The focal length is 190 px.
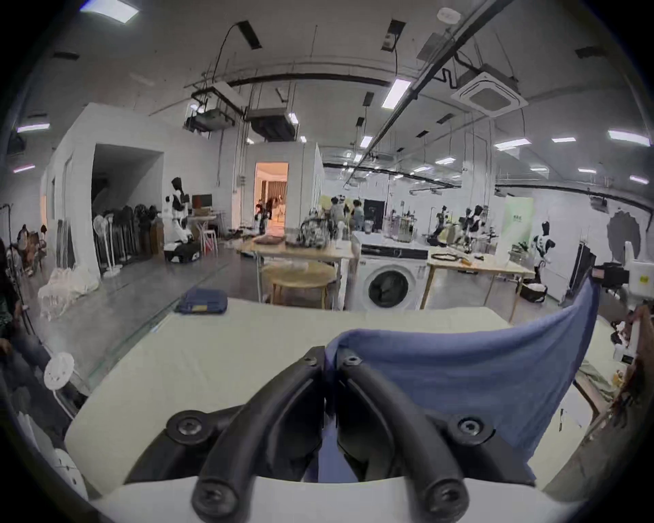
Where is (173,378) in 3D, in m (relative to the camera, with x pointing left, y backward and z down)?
(0.516, -0.436, 0.391)

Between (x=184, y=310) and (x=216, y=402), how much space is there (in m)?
0.546

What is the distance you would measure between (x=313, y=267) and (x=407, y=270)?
97.9cm

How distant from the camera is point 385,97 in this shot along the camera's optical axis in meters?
2.852

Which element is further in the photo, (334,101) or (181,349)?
(334,101)

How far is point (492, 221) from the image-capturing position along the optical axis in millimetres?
5029

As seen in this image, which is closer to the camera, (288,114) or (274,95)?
(288,114)

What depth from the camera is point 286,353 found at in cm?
68.5

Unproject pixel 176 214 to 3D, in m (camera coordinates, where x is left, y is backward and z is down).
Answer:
(2.693, -2.740, -0.849)

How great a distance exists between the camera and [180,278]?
92.78 inches

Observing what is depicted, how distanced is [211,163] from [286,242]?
210.35 inches

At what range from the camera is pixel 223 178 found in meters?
5.017

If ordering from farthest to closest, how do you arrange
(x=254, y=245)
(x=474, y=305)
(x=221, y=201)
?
(x=221, y=201) → (x=474, y=305) → (x=254, y=245)

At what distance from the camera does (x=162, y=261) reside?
113.98 inches

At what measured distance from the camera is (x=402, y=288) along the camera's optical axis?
156.5 centimetres

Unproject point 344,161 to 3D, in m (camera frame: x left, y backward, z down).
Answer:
(-0.795, -8.043, -4.557)

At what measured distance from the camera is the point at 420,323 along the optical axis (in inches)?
36.62

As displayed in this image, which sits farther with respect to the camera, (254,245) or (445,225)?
(445,225)

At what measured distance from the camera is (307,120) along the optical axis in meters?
7.388

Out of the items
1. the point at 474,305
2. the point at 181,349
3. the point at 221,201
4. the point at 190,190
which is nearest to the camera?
the point at 181,349

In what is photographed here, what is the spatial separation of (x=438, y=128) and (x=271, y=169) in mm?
7441

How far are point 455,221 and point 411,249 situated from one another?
6158 millimetres

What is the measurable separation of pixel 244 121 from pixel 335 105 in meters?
3.792
